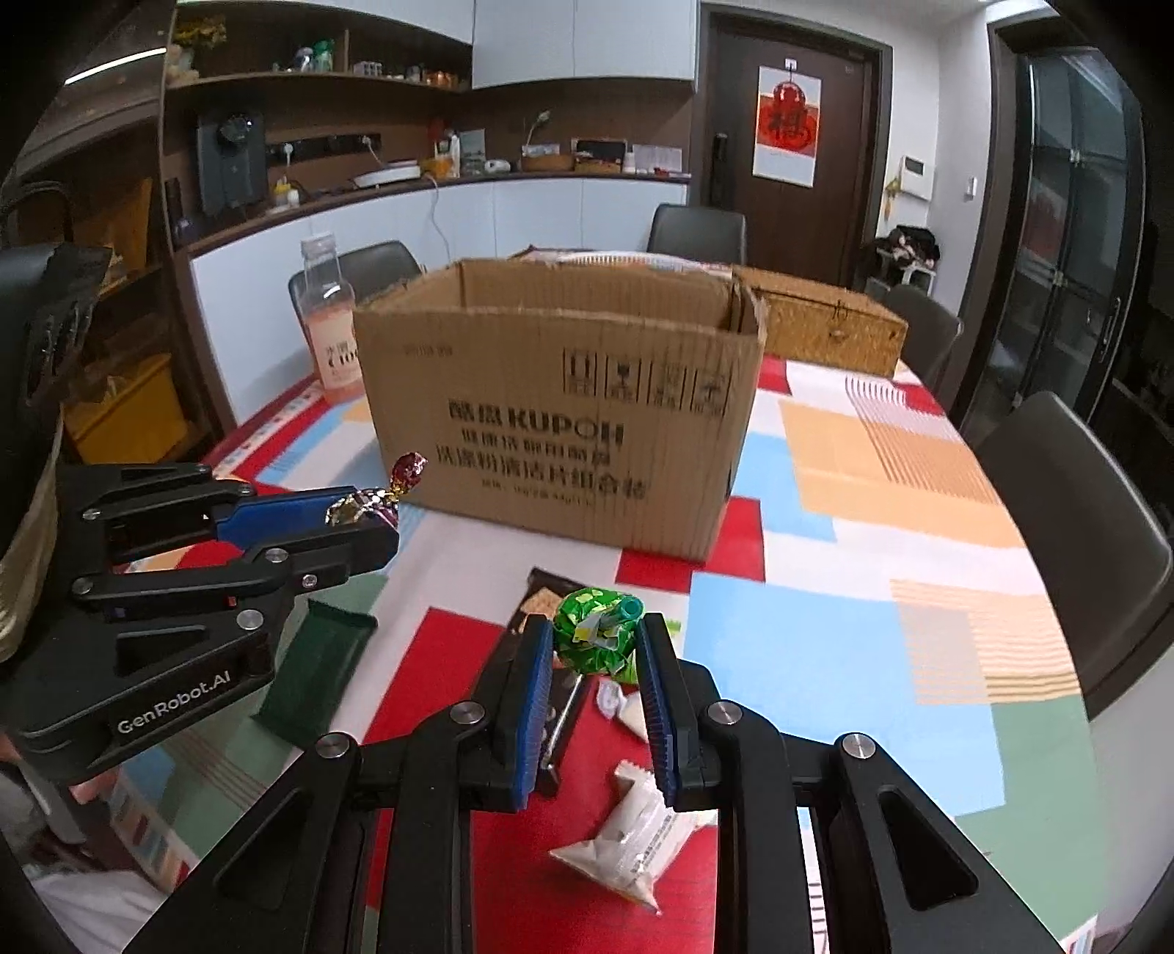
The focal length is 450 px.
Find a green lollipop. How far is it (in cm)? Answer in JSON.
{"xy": [593, 621], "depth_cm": 11.5}
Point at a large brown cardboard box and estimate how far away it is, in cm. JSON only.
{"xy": [580, 402], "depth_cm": 22.5}
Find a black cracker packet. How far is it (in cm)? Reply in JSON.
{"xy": [548, 591], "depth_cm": 25.1}
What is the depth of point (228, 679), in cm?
6.3
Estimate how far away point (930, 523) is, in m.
0.32
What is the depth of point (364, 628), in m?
0.23
